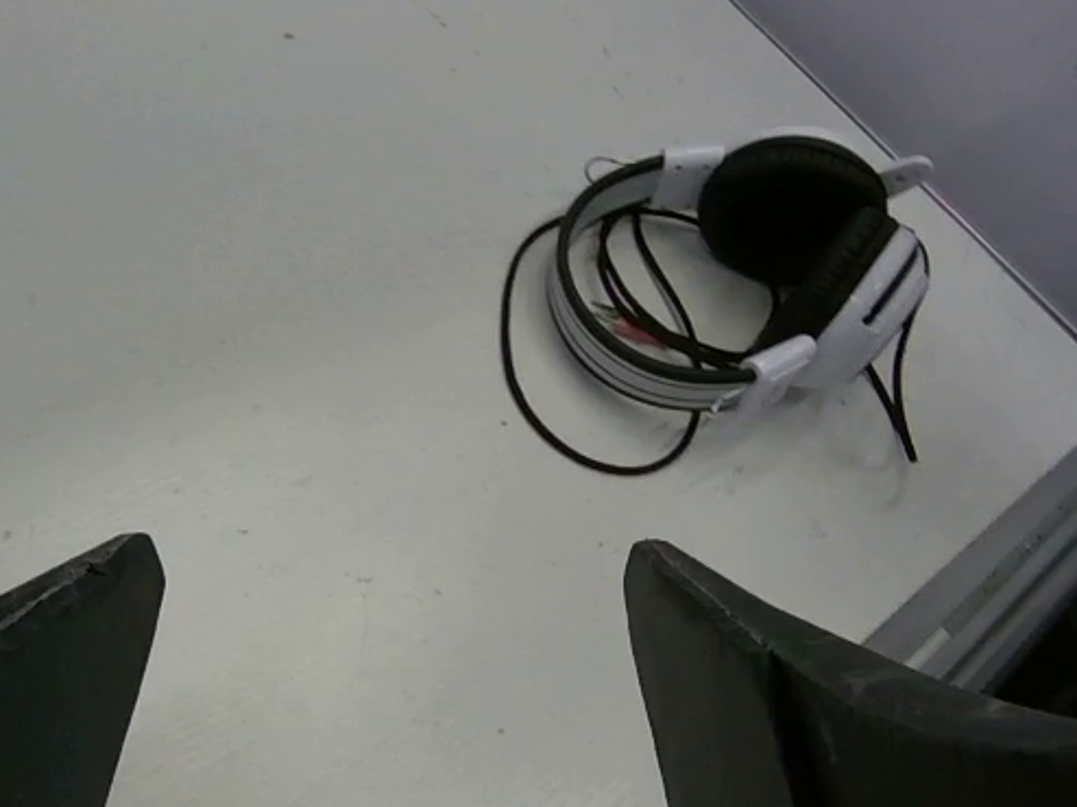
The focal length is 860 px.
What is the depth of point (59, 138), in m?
0.436
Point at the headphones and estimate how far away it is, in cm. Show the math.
Location: (788, 203)
Edge pixels: (548, 270), (927, 270)
Apparent size = 927 - 548 = 379 px
True size ≈ 19.3 cm
Distance from the camera = focal length * true size / apparent size = 860 * 19.3 / 379 = 43.8 cm
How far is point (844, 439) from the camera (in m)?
0.486
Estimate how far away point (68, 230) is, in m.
0.412
